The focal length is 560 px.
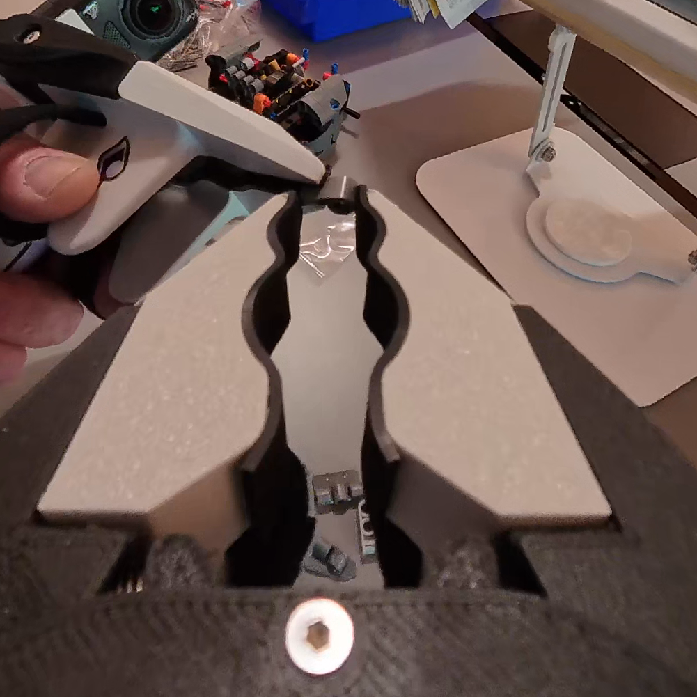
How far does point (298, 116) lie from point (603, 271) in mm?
244

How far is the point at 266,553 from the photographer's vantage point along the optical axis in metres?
0.281

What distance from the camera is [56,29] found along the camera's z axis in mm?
148

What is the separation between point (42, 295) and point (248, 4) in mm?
386

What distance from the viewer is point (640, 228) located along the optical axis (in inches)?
16.28

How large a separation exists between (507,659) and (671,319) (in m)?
0.383

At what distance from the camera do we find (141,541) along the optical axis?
6.6 cm

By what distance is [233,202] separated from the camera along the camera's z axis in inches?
6.65

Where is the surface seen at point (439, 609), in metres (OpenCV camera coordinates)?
(0.008, 0.023, 0.057)

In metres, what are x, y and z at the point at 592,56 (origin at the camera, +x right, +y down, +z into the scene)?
(0.252, -0.305, 0.544)

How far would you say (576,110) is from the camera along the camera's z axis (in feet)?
1.631

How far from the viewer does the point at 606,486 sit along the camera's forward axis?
0.236 feet

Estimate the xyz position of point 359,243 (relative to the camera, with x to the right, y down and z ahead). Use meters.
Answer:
(0.002, -0.026, 0.130)

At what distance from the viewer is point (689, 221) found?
43.4 centimetres

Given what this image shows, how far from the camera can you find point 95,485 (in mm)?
69
